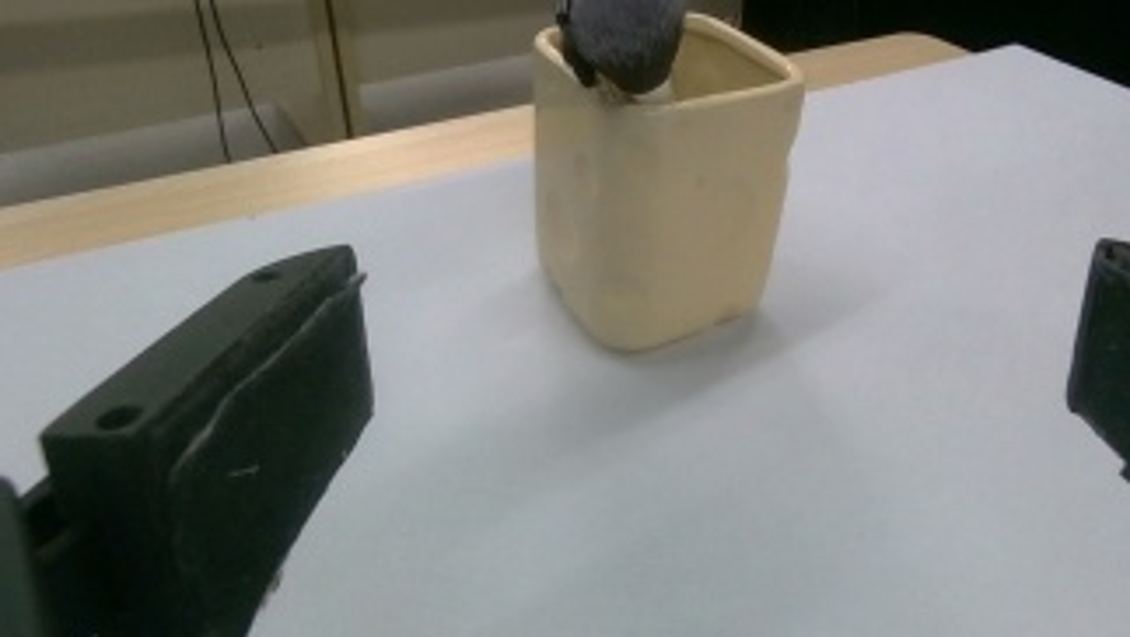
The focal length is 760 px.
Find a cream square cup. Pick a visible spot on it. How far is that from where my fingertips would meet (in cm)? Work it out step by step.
Where the fingertips would meet: at (714, 267), depth ≈ 11.2 cm
Cream square cup: at (662, 176), depth ≈ 24.8 cm
Forward = object depth − fingertip depth = 24.8 − 11.2 = 13.6 cm
Right of the fingertips ≈ -0.4 cm
Down from the fingertips ≈ -2.2 cm
Total distance = √(forward² + right² + down²) = √(13.6² + (-0.4)² + (-2.2)²) = 13.8 cm
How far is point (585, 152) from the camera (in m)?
0.255
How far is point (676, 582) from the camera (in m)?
0.220
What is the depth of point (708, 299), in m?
0.295
